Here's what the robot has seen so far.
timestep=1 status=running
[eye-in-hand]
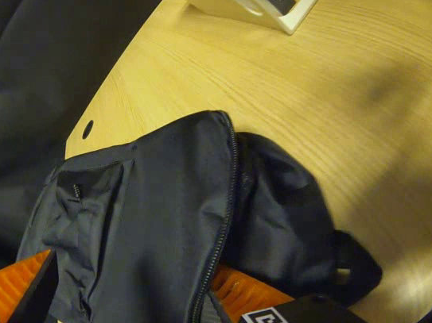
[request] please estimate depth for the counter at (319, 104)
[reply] approximately 18.4 centimetres
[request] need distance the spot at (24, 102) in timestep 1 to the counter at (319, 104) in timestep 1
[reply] approximately 73.9 centimetres
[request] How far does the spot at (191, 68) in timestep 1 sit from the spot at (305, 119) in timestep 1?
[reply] approximately 20.5 centimetres
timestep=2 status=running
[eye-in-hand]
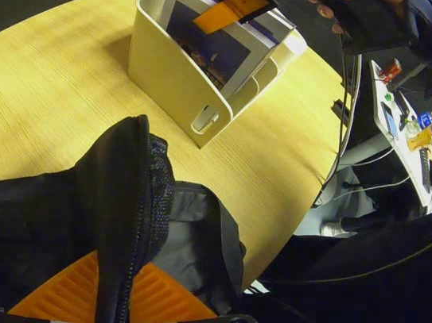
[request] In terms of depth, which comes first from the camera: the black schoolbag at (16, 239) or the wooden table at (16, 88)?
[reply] the black schoolbag
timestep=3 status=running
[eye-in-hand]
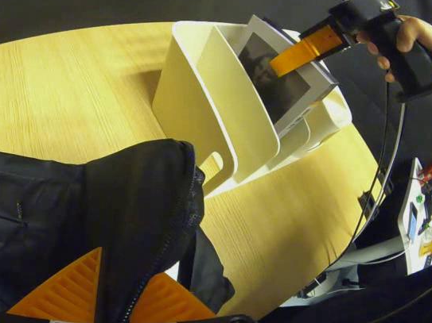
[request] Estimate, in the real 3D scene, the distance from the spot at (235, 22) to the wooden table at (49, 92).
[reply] approximately 64.5 centimetres
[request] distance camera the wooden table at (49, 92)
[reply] approximately 38.2 centimetres
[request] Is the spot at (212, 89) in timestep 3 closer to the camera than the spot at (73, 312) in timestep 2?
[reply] nope
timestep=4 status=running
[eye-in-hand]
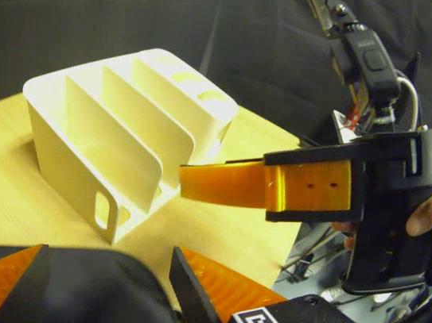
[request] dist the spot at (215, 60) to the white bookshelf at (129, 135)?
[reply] approximately 102.7 centimetres
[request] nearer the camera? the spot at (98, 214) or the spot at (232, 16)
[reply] the spot at (98, 214)
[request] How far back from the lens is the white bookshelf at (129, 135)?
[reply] approximately 32.1 centimetres
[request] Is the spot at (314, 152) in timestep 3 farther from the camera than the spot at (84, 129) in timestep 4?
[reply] yep
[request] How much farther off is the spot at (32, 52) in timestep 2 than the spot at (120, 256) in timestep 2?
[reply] approximately 26.9 centimetres
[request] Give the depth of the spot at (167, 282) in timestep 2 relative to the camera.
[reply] approximately 10.4 centimetres
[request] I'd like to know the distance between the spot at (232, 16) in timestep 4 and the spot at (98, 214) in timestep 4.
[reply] approximately 112.3 centimetres
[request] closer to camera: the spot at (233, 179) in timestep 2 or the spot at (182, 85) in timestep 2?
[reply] the spot at (182, 85) in timestep 2
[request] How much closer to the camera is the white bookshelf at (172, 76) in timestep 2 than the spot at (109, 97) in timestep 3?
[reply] 5.9 centimetres
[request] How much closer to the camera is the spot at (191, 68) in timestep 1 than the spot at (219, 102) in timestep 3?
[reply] 9.0 centimetres
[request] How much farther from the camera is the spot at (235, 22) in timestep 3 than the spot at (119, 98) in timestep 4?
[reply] 33.1 centimetres
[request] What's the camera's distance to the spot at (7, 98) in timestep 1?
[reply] approximately 51.9 centimetres
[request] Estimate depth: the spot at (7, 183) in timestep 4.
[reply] approximately 31.9 centimetres
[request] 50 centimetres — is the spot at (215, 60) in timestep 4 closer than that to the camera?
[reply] nope
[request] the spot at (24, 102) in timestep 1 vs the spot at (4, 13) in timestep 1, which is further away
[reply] the spot at (24, 102) in timestep 1
